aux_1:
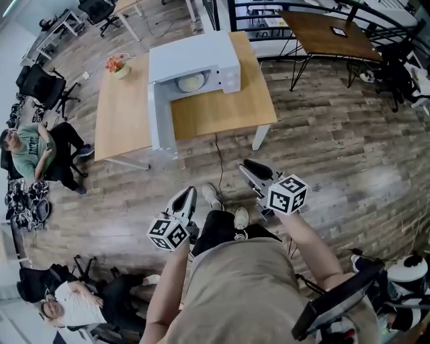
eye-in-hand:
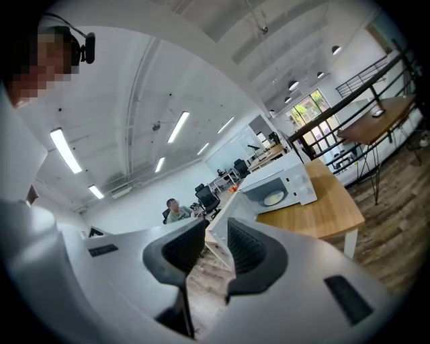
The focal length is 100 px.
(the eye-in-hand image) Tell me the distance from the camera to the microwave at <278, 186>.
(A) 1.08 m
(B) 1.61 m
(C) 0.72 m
C

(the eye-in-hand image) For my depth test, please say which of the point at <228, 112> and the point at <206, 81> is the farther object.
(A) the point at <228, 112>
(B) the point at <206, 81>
A

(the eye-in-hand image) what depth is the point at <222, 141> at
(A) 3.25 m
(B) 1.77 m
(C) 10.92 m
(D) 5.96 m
D

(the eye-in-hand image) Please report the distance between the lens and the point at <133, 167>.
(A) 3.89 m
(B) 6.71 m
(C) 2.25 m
A

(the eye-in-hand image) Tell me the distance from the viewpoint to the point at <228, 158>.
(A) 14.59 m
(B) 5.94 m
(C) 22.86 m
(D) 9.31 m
B

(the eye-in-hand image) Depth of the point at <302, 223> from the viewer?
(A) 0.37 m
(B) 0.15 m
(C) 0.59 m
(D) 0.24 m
A

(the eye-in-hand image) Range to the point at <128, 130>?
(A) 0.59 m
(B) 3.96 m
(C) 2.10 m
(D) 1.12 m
C

